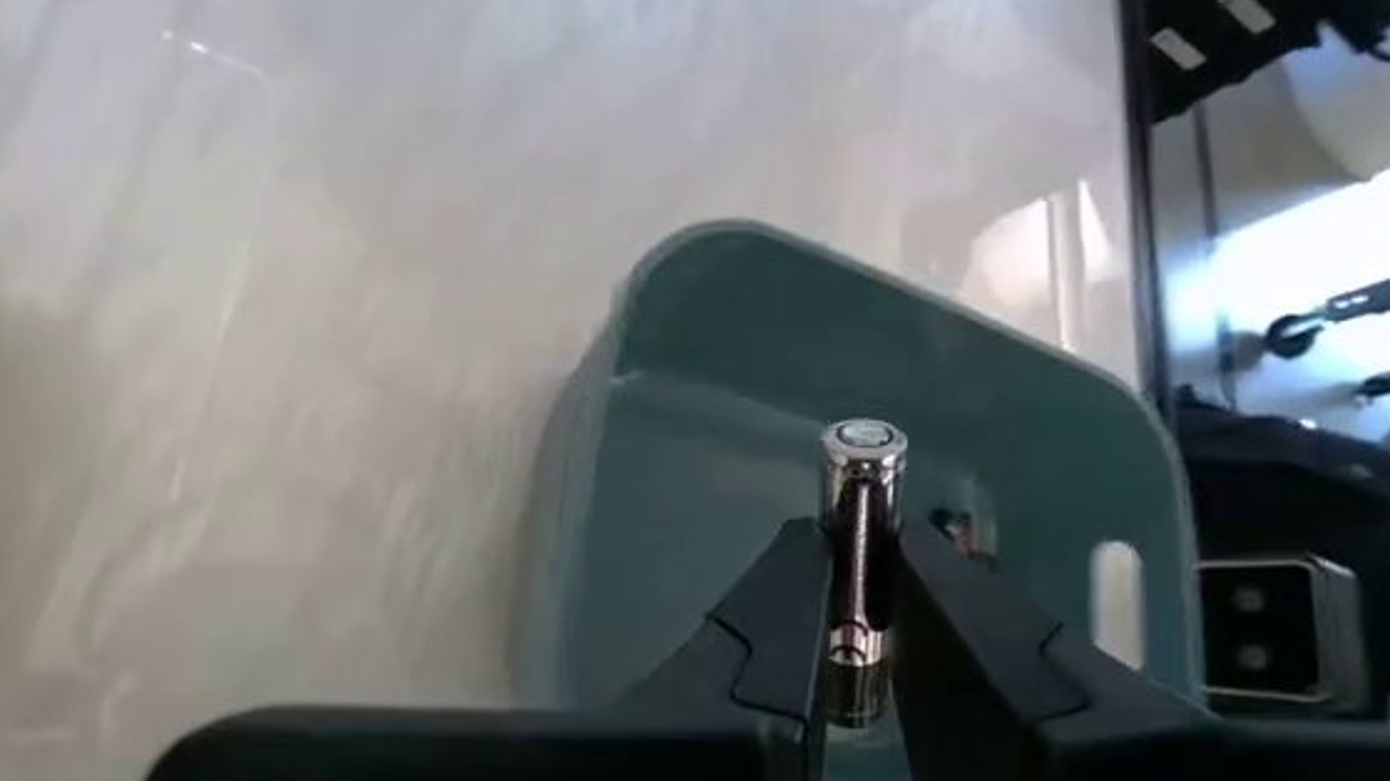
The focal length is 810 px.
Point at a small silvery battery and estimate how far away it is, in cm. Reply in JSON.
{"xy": [859, 540], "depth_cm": 9.4}
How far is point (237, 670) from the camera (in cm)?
13.9
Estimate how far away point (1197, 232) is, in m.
2.021
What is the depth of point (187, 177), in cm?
15.1
